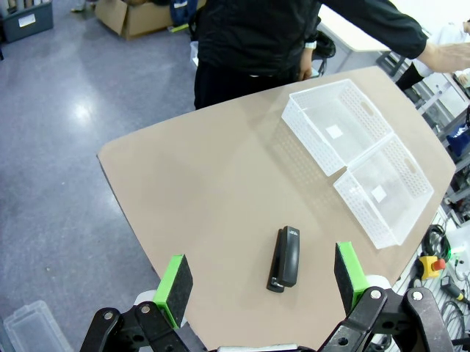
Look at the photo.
How far back from the lens is the stapler at column 286, row 258? Round it. Tell me briefly.
Answer: 43 cm, roughly.
Can you measure the stapler at column 286, row 258 to the baskets at column 308, row 143? Round it. Tell me briefly.
Answer: 30 cm
So how long's the stapler at column 286, row 258? Round it. Tell me briefly.
Answer: Probably 12 cm.
